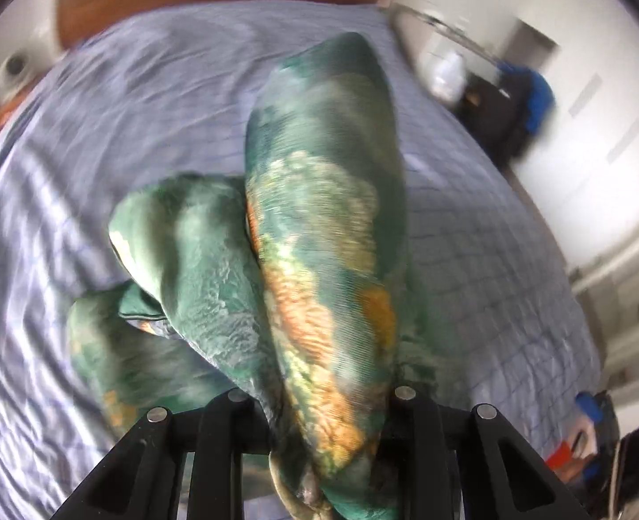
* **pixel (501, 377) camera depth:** 314 mm
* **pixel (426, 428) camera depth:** 60 mm
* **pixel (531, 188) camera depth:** 1621 mm
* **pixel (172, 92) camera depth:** 538 mm
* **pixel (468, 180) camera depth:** 584 mm
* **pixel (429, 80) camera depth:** 1327 mm
